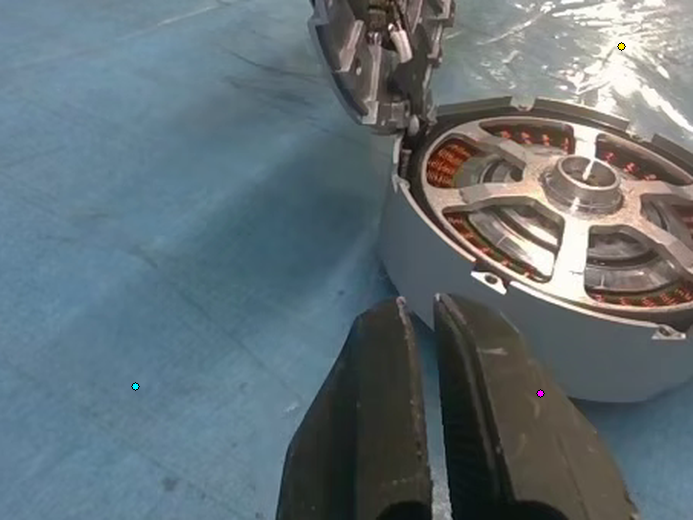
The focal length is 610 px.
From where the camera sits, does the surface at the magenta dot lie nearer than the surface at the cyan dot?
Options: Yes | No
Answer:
Yes
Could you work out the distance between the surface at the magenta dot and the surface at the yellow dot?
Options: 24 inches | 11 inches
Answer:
11 inches
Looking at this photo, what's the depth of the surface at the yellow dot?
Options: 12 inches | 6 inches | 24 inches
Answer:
12 inches
